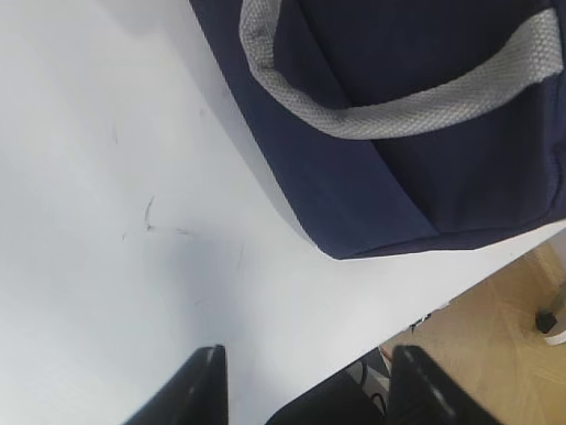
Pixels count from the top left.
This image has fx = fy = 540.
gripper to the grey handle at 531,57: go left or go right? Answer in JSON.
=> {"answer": "right"}
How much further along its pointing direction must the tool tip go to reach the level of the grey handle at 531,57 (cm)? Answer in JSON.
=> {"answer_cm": 9.1}
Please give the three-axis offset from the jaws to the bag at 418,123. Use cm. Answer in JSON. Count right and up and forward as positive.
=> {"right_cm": 4.4, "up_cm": 3.9, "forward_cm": 12.0}
